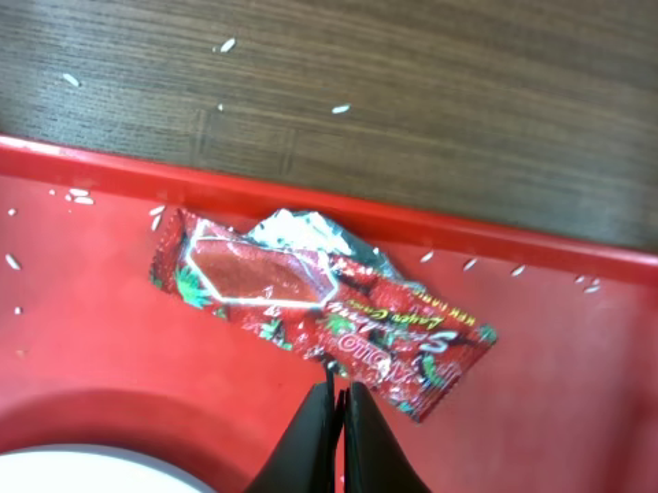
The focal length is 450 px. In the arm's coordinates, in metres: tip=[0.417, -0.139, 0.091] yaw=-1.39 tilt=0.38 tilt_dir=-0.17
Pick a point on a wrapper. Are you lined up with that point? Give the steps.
Wrapper: pixel (302, 285)
Going straight down, the gripper lands at: (312, 311)
Error right in the image ≈ -0.004 m
Error up in the image ≈ 0.011 m
Image right, in the arm's axes = (cos(yaw), sin(yaw)) = (cos(-1.39), sin(-1.39)) = (0.180, -0.984)
Image up, in the arm's axes = (-sin(yaw), cos(yaw)) = (0.984, 0.180)
Move = error right · image right + error up · image up = -0.004 · (0.180, -0.984) + 0.011 · (0.984, 0.180) = (0.010, 0.006) m
New position = tip + move = (0.417, -0.139) + (0.010, 0.006) = (0.427, -0.133) m
Length of the move = √(0.010² + 0.006²) = 0.012 m
Lined up (within 0.02 m)? 0.012 < 0.02, so yes
